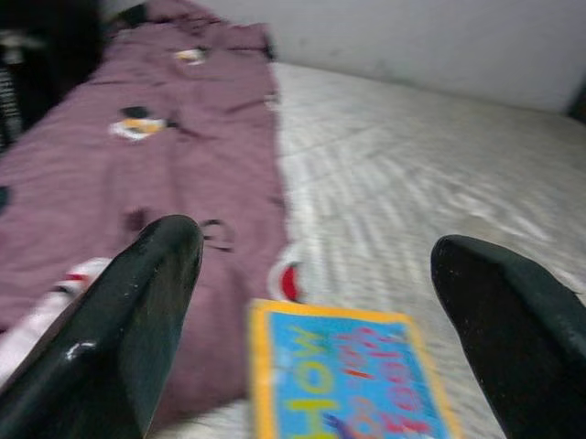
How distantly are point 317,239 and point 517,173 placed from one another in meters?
0.648

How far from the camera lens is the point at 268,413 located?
0.286 m

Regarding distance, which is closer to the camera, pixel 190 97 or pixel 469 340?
pixel 469 340

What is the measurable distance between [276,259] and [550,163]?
0.970m

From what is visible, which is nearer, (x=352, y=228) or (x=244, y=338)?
(x=244, y=338)

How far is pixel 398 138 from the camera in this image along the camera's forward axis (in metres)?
0.918

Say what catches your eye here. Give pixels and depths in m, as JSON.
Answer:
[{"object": "book", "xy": [348, 374], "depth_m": 0.337}, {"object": "cloth", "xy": [111, 174], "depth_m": 0.520}]

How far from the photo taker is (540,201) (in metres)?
0.783

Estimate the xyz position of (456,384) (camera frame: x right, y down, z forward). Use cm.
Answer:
(16.4, 16.9, 37.0)

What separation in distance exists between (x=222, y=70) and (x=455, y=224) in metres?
0.692

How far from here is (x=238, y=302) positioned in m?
0.330

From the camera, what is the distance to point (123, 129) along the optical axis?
2.123 feet

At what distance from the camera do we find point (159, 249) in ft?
0.256

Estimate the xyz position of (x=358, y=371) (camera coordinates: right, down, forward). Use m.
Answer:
(0.060, 0.143, 0.342)

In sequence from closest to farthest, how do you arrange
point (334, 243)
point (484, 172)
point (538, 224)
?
1. point (334, 243)
2. point (538, 224)
3. point (484, 172)

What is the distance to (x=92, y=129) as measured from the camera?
624mm

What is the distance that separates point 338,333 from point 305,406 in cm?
8.8

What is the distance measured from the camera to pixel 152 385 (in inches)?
2.81
